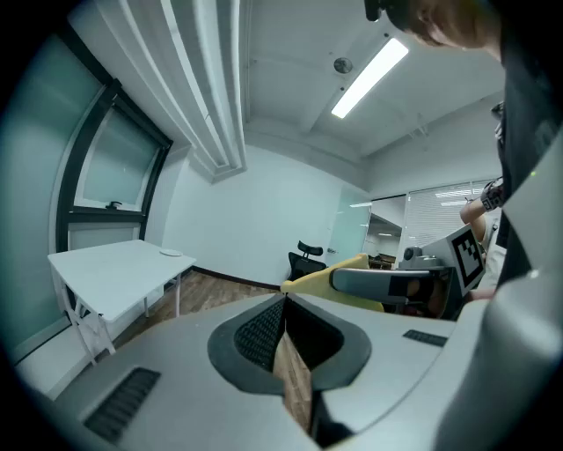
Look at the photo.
The plate at x=171, y=252 is at a depth of 85 centimetres.
The point at x=310, y=188 appears at a camera distance of 250 centimetres.
The point at x=303, y=250 appears at a camera distance of 166 centimetres.
